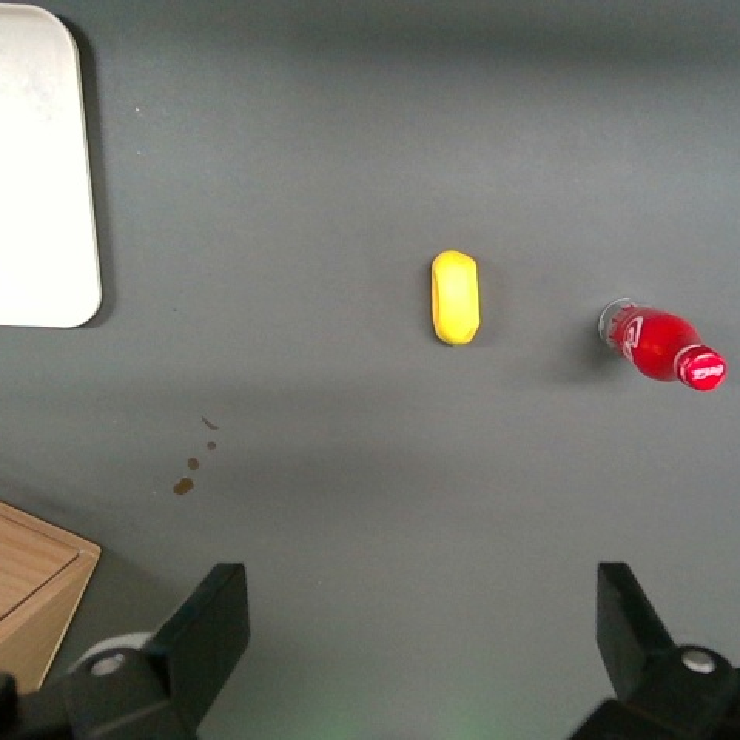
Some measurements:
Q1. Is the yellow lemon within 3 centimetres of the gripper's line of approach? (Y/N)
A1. N

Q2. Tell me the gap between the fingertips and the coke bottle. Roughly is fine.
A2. roughly 32 centimetres

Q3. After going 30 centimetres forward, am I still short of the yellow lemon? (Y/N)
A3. Y

